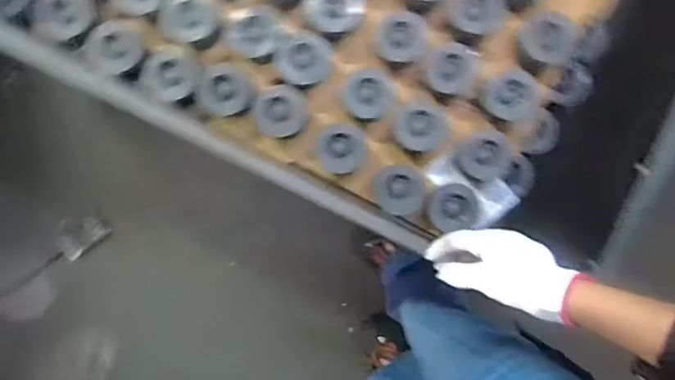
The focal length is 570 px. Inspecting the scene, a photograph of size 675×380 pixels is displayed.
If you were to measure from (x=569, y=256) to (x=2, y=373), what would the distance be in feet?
4.363

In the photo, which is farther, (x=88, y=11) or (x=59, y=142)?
(x=59, y=142)

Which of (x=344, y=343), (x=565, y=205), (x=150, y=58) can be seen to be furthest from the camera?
(x=344, y=343)

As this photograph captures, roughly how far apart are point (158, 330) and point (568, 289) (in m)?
1.110

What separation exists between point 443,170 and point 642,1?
1.823 ft

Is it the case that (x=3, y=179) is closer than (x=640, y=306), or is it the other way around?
(x=640, y=306)

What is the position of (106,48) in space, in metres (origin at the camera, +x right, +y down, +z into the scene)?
(-0.403, -0.246, 0.998)

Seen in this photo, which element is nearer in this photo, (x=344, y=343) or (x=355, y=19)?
(x=355, y=19)

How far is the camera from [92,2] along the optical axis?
1004mm

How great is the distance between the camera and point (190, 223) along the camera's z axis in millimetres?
1402

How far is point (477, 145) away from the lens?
1.018m

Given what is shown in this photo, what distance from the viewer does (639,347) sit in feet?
1.574

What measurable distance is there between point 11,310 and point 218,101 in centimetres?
80.6

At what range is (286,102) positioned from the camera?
39.84 inches

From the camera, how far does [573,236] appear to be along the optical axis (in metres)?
1.207

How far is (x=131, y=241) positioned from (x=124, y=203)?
0.094 meters

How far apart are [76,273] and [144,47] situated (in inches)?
24.48

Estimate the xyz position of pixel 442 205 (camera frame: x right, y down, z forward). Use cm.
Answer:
(18.9, 2.7, 103.2)

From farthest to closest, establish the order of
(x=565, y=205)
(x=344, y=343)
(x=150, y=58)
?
(x=344, y=343), (x=565, y=205), (x=150, y=58)

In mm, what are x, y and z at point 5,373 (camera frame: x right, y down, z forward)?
(-786, 435, 1357)

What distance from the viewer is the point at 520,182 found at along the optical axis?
1111 millimetres

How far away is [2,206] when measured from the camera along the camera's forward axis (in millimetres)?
1404

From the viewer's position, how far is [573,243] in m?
1.208
